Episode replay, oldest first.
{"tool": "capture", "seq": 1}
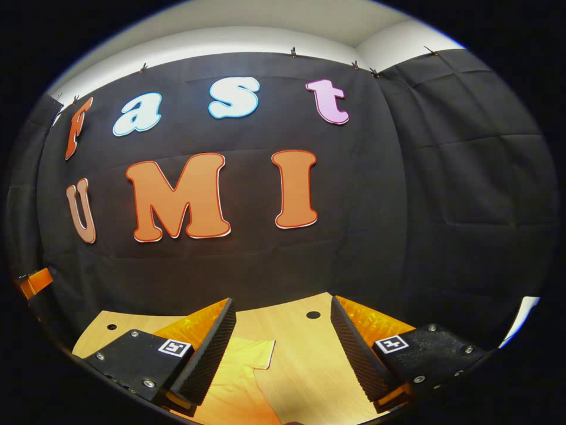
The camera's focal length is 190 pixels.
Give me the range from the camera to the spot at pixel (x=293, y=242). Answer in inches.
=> 26.2
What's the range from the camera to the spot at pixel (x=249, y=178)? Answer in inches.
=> 23.2
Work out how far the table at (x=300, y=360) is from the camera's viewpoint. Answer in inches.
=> 13.9
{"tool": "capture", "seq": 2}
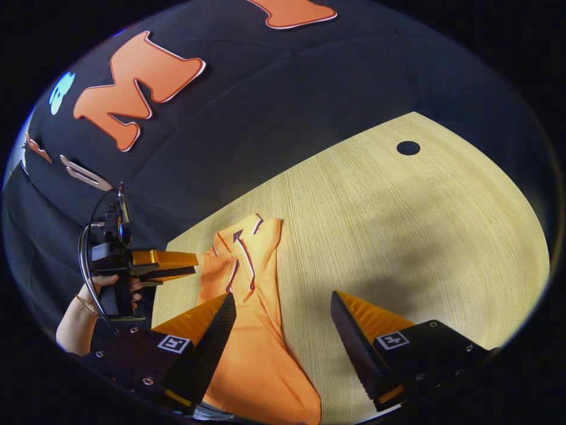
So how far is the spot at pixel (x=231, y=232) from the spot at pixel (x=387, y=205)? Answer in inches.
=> 14.8
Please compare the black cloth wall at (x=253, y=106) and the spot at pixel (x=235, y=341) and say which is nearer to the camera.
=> spot at pixel (x=235, y=341)
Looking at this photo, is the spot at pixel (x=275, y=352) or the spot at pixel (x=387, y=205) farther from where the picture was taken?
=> spot at pixel (x=387, y=205)
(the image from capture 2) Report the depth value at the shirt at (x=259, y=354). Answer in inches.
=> 9.0
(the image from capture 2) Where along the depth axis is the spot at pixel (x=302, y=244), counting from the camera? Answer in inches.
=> 13.4
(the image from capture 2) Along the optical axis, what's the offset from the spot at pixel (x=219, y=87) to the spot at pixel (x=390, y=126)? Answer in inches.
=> 4.2
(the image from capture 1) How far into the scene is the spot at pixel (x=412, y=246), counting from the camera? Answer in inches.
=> 26.9
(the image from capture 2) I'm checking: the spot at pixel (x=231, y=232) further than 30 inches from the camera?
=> no
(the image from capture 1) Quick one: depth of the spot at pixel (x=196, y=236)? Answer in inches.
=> 21.9
